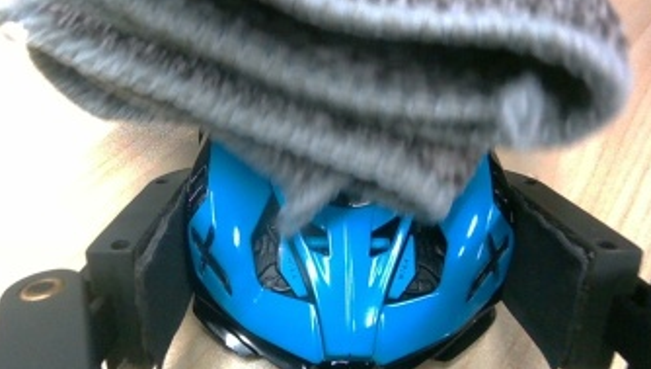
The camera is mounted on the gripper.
From this vantage point, how far off is pixel (221, 188)? Tell me briefly.
Answer: 7.7 cm from the camera.
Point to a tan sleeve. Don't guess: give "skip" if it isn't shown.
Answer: skip
